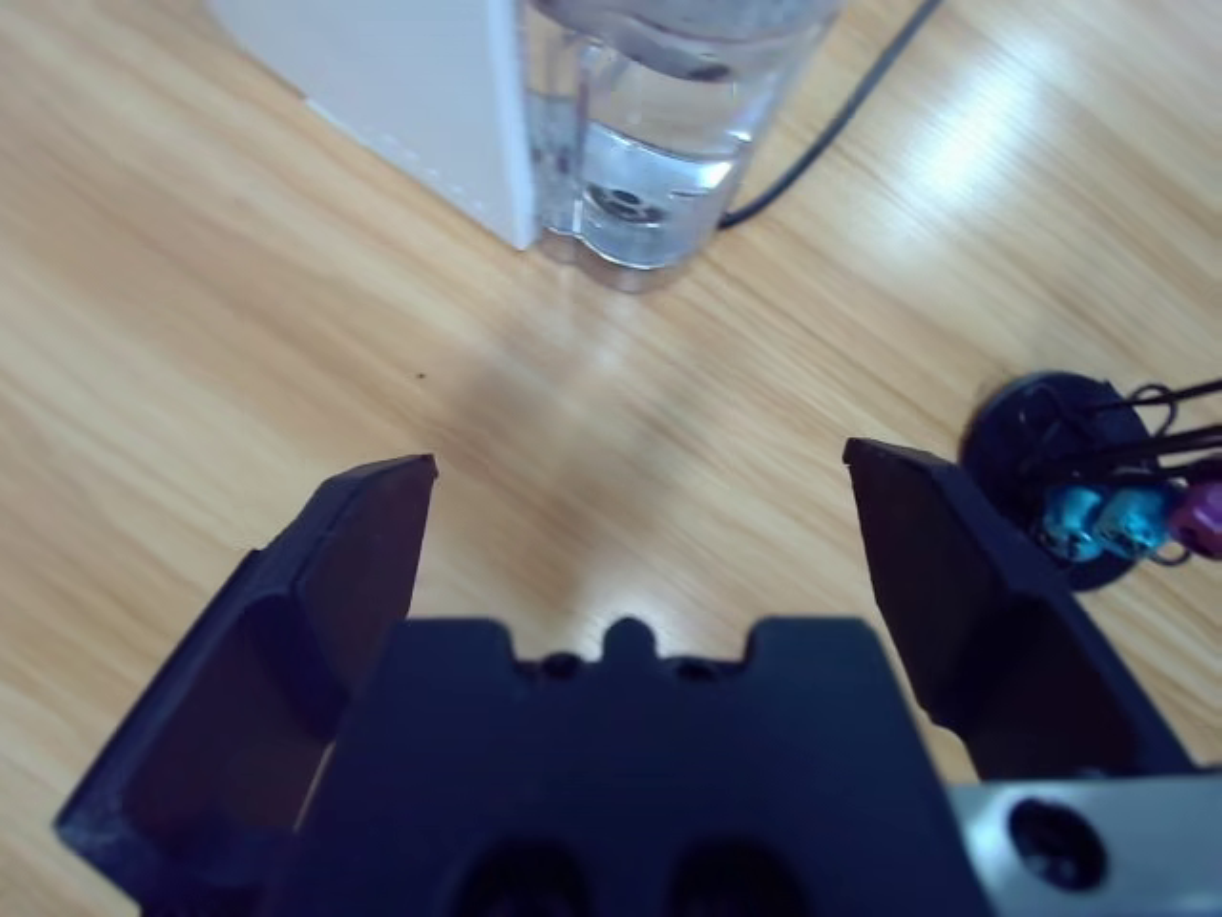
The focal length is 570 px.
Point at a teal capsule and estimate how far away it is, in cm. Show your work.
Position in the image: (1072, 507)
Opposite edges: (1069, 560), (1072, 486)
Size in pixels = sqrt((1072 - 1069)^2 + (560 - 486)^2) = 74 px
True size: about 3.3 cm
Distance = focal length * true size / size in pixels = 570 * 3.3 / 74 = 25.4 cm
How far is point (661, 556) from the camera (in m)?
0.26
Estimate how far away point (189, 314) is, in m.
0.25
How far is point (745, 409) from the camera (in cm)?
27.2
